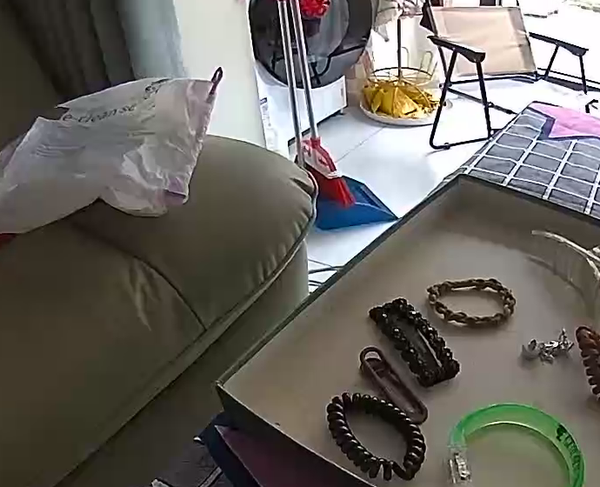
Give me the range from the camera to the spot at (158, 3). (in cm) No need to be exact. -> 88
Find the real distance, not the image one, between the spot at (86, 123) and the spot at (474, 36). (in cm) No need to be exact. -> 140
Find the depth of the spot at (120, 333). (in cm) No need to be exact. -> 54
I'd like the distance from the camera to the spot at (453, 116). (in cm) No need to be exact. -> 206
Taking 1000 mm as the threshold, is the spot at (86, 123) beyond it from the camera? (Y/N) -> N
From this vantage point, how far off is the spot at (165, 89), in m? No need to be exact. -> 0.71
